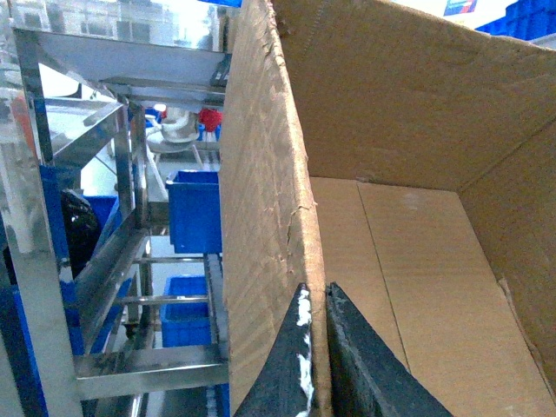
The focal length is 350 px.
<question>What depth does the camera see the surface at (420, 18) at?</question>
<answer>Approximately 24.6 cm</answer>
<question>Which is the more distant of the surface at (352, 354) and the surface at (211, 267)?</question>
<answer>The surface at (211, 267)</answer>
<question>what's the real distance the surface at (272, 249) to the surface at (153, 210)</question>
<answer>Approximately 111.4 cm</answer>
